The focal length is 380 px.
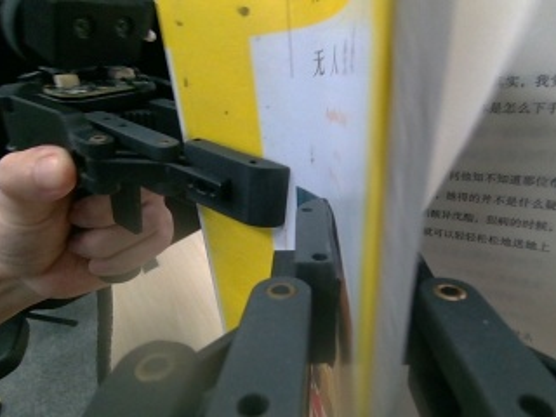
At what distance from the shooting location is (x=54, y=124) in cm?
15.9

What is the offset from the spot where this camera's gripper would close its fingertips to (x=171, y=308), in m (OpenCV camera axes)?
(-0.139, 0.108, 0.332)

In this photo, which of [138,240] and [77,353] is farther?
[77,353]

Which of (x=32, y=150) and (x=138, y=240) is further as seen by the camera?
(x=138, y=240)

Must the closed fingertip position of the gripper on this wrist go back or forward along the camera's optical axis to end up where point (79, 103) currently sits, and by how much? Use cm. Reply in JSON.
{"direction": "forward", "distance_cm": 5.5}

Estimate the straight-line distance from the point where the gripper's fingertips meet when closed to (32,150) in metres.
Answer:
0.133

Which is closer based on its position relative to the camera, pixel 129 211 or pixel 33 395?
pixel 129 211

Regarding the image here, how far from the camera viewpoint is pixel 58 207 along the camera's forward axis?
18.4 cm

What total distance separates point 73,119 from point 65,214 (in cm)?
5.5

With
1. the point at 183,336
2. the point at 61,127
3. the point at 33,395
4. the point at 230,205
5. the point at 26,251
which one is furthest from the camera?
the point at 33,395

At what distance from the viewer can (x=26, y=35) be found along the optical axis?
166mm

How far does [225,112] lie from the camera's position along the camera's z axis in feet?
0.505

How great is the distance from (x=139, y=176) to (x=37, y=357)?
1.782m

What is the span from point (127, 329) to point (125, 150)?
0.345 meters

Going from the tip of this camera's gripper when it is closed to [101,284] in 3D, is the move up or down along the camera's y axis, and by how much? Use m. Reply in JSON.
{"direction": "down", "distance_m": 0.036}

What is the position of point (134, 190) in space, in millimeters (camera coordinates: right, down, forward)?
(-57, -7, 157)

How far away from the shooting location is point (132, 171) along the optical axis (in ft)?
0.468

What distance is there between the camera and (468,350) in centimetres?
5.3

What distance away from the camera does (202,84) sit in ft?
0.506

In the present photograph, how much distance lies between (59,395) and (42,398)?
0.226 feet

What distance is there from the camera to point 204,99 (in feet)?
0.514

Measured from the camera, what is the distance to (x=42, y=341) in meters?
1.638

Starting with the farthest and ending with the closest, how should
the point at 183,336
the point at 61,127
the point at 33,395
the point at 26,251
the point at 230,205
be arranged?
1. the point at 33,395
2. the point at 183,336
3. the point at 26,251
4. the point at 61,127
5. the point at 230,205

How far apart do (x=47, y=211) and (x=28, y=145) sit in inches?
1.17

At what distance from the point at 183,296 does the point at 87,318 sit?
144.8 centimetres

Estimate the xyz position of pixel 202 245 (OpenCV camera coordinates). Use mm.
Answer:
(-104, 52, 536)

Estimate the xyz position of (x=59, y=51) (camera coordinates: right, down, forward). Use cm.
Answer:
(-9.4, -6.8, 17.0)
